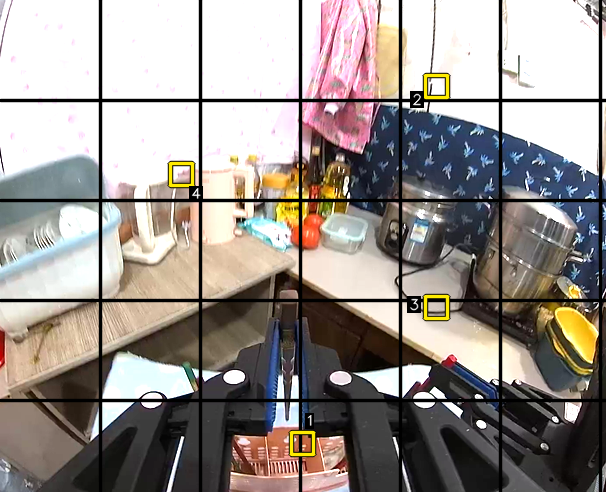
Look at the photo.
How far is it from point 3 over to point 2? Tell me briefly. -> Close to 91.8 cm.
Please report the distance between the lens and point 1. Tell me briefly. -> Estimated at 29.1 cm.
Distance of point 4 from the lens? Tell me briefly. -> It's about 79.4 cm away.
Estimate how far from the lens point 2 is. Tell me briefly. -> 91.8 cm or so.
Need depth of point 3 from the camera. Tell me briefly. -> 68.4 cm, roughly.
